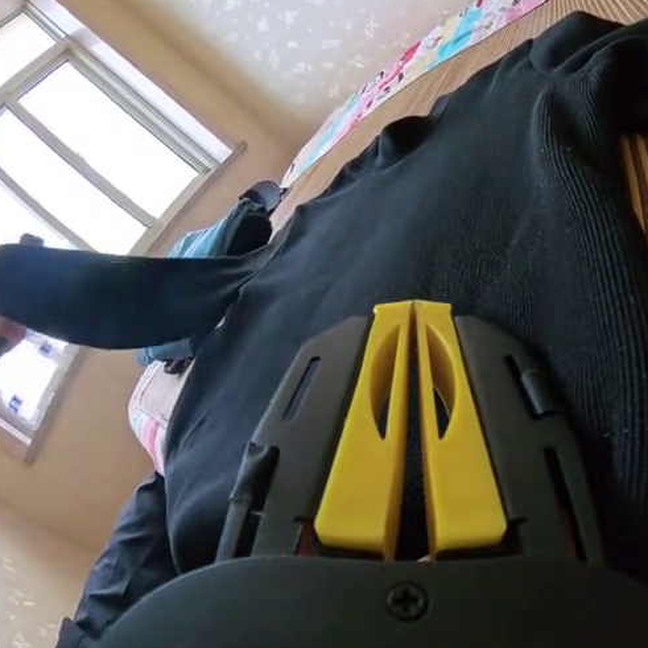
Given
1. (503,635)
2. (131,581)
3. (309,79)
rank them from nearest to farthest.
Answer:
(503,635)
(131,581)
(309,79)

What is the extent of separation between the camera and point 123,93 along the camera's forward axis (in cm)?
168.4

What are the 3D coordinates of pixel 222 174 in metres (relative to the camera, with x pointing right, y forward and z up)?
(-0.545, 1.809, 0.749)

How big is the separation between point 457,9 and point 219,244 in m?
1.262

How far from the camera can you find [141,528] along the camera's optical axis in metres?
0.476

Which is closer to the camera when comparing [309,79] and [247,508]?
[247,508]

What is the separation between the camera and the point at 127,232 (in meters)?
1.725

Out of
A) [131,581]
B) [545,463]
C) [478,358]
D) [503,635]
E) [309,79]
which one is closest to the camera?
[503,635]

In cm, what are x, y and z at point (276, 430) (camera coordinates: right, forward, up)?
(-1.1, 8.1, -2.3)

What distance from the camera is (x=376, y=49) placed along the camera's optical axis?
1.322 meters

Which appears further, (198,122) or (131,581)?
(198,122)

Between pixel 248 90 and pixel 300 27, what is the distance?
0.520 m

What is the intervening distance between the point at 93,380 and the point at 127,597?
4.324 ft

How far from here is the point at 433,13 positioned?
1.084 metres

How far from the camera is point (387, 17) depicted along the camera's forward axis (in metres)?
1.178

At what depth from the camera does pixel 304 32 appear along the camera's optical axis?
1.380 metres

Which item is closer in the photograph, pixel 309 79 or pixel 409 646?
pixel 409 646

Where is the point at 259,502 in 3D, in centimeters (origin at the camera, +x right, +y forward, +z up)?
(-1.4, 7.0, -3.5)

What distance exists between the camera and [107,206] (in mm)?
1686

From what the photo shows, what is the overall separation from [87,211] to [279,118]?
1.110 m

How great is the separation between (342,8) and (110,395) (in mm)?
1891

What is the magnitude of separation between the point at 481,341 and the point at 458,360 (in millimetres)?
10

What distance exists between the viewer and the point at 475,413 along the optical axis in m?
0.076
